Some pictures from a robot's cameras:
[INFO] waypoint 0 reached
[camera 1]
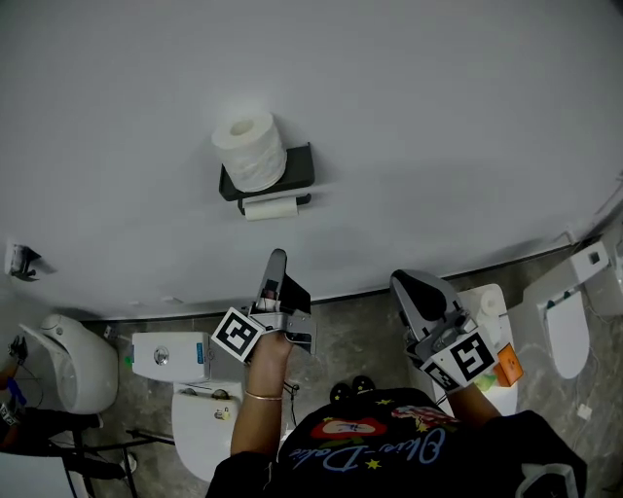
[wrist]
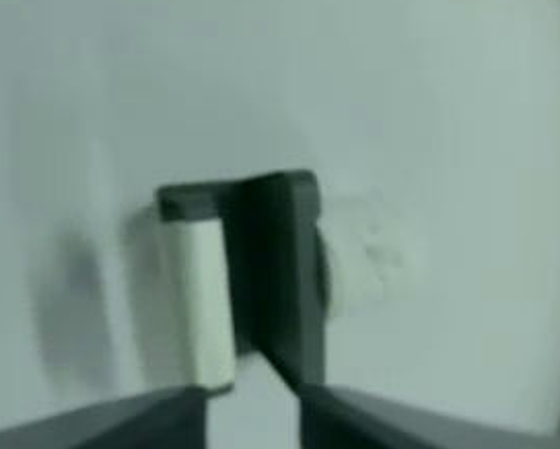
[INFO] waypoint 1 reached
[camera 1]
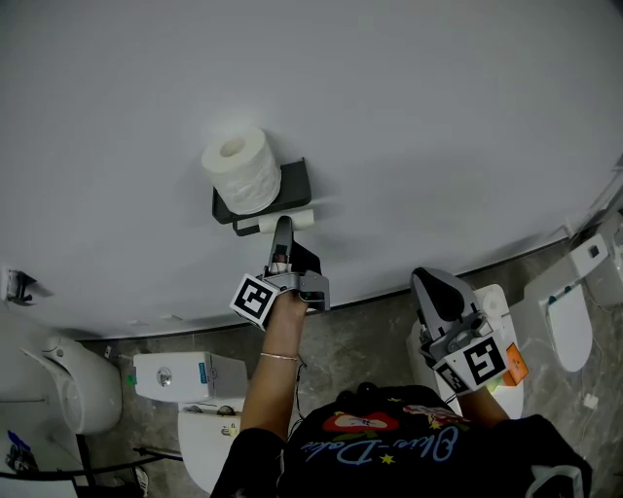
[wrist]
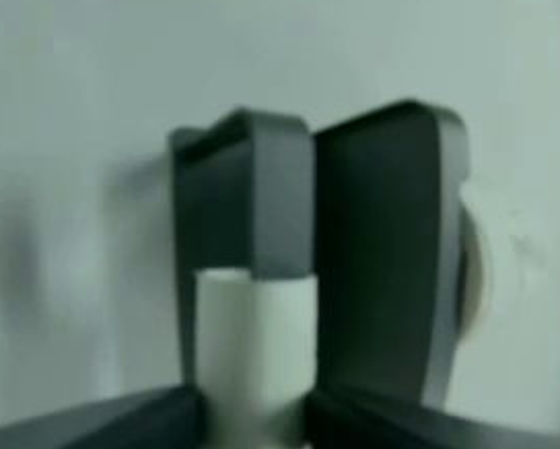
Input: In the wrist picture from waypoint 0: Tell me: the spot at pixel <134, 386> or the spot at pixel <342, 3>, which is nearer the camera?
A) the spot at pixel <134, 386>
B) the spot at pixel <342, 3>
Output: A
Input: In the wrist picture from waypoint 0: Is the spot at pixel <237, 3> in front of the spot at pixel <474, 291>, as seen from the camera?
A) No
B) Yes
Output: B
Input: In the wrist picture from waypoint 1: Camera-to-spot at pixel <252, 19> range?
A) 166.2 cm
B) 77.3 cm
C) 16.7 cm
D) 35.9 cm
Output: C
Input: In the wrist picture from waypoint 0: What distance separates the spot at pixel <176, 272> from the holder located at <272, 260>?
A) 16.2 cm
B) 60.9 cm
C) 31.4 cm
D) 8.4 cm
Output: D
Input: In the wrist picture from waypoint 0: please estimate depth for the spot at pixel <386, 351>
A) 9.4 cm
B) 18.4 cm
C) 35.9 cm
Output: C
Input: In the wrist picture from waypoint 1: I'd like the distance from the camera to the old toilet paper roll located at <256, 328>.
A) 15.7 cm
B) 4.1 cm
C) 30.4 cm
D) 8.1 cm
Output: D
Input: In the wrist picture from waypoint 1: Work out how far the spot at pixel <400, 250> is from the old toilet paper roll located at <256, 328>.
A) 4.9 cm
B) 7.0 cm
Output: B
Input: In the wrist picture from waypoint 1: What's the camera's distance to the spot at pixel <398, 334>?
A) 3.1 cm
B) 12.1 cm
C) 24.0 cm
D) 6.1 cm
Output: B
